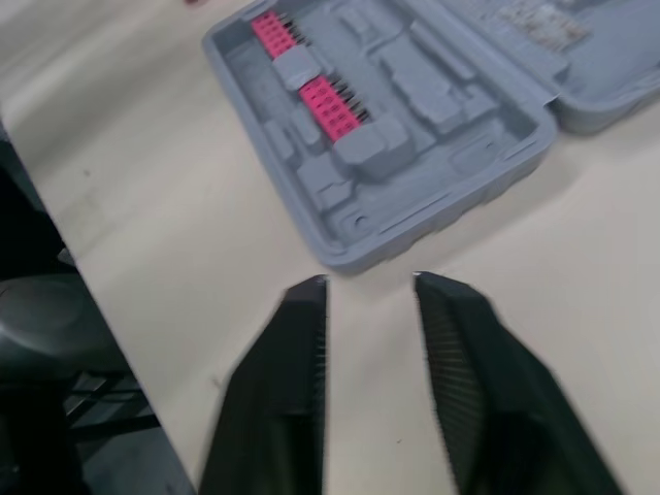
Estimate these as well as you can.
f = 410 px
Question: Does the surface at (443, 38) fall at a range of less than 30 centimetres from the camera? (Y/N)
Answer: Y

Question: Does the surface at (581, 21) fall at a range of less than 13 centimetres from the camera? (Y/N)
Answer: N

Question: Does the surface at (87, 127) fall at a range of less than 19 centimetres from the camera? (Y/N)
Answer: N

